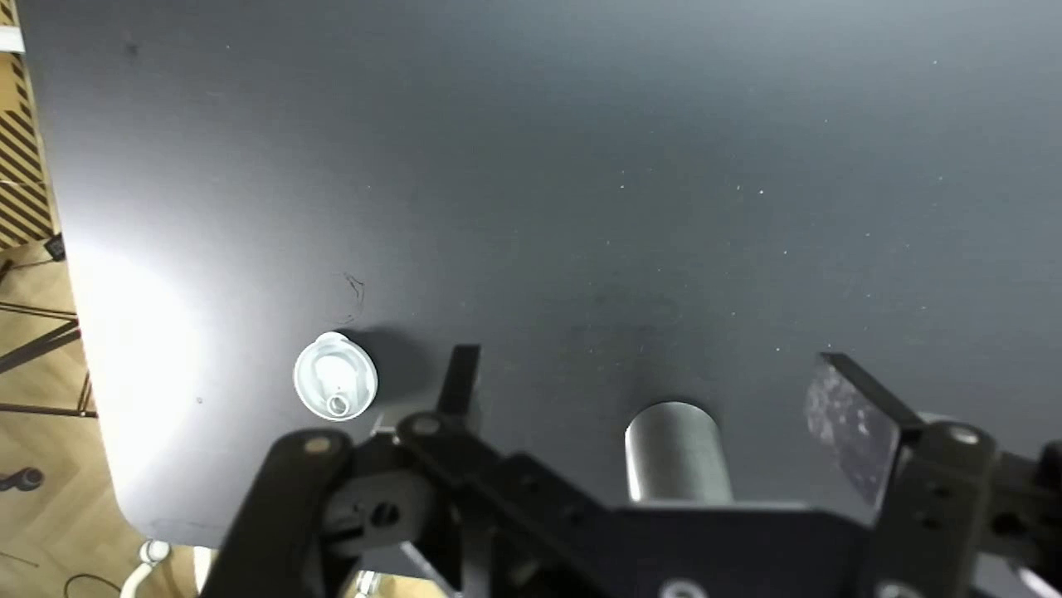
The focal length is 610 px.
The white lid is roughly 8.9 cm across.
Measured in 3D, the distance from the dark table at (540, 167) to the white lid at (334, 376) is 29.9 cm.
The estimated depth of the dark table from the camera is 55.1 cm.
